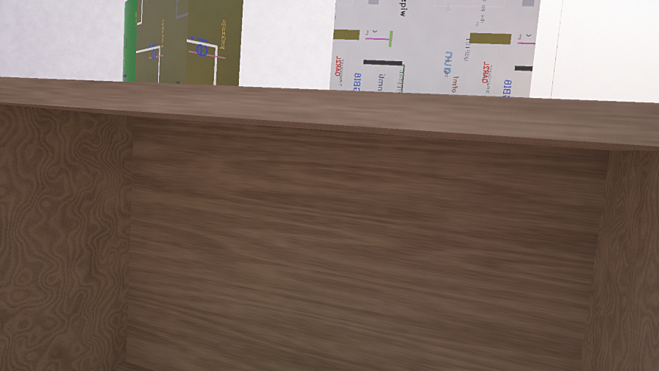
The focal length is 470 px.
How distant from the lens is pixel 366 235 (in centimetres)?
45.0

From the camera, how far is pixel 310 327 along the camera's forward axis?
0.478 meters

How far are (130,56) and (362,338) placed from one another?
1.101 ft

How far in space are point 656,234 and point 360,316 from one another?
278 millimetres

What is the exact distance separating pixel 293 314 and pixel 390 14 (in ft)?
1.077

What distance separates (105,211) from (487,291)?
40.3 centimetres

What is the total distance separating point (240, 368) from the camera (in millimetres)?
513

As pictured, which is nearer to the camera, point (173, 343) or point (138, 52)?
point (138, 52)

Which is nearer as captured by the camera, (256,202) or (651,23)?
(256,202)

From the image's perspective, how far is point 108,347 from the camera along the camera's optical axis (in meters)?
0.542

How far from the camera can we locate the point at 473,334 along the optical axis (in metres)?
0.421

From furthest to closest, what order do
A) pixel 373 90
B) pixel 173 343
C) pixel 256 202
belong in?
pixel 173 343 → pixel 256 202 → pixel 373 90

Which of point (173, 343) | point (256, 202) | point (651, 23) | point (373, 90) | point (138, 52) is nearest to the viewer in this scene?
point (373, 90)

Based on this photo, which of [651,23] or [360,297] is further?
[651,23]

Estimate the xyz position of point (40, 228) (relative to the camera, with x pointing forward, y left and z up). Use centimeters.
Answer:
(44.6, 27.4, -4.1)

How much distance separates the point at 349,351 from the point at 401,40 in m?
0.320

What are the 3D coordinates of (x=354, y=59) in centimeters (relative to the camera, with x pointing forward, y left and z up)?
(26.3, -1.4, 7.0)

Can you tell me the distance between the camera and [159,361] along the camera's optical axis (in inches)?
21.76

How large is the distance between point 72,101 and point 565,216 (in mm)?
369

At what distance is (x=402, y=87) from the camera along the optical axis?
25.8cm

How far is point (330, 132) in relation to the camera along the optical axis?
0.456 meters

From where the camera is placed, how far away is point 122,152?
53.0cm

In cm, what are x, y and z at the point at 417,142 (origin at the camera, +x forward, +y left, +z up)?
(42.6, -8.0, 3.9)
